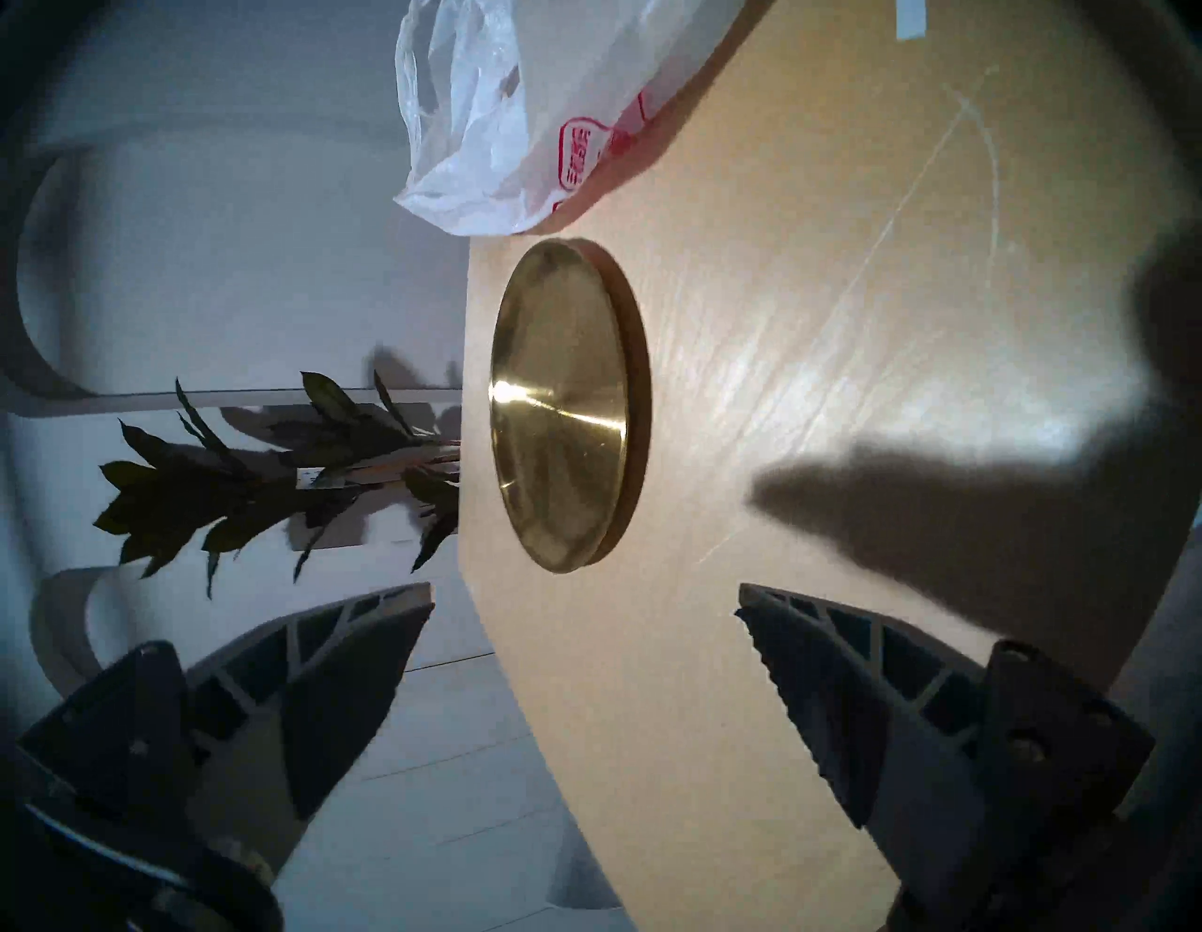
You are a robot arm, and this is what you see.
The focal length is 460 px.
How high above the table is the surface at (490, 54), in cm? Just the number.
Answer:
2.7
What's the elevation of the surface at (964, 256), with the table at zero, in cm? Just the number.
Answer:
0.0
